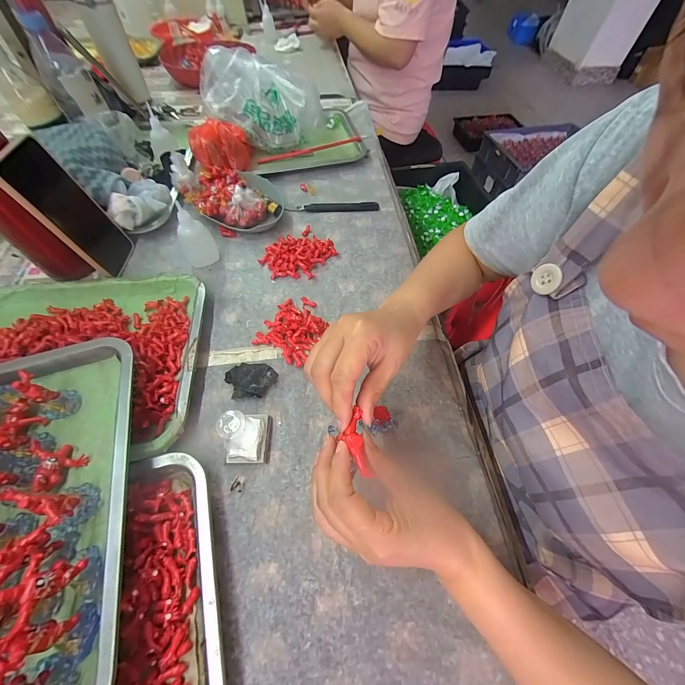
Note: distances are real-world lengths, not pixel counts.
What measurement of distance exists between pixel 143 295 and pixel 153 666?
0.385 metres

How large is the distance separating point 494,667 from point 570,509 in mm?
136

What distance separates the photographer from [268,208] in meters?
0.486

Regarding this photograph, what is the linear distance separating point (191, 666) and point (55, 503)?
0.163 m

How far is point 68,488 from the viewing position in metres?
0.267

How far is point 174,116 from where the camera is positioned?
664 millimetres

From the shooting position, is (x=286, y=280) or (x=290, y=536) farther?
(x=286, y=280)

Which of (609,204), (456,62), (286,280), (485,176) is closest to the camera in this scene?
(609,204)

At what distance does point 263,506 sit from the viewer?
292 millimetres

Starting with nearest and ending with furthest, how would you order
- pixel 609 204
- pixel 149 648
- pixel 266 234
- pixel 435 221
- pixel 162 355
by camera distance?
pixel 609 204
pixel 149 648
pixel 162 355
pixel 266 234
pixel 435 221

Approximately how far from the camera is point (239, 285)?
435 mm

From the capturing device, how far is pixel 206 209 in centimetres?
46.6

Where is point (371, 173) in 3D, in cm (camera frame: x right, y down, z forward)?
(5.4, -31.8, 56.9)

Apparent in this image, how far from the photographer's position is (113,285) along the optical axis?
1.333ft

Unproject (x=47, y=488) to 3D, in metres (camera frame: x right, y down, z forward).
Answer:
(-0.256, 0.126, 0.263)

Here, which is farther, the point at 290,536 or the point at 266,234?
the point at 266,234

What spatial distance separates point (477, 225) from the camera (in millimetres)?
322

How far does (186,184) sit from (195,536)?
510mm

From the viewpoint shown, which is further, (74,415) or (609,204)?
(74,415)

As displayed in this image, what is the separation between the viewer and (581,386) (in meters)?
0.201

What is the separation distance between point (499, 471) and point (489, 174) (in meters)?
1.725

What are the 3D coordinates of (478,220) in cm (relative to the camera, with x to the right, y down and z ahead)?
(14.3, -12.8, 32.0)

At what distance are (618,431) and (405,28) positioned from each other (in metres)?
0.996
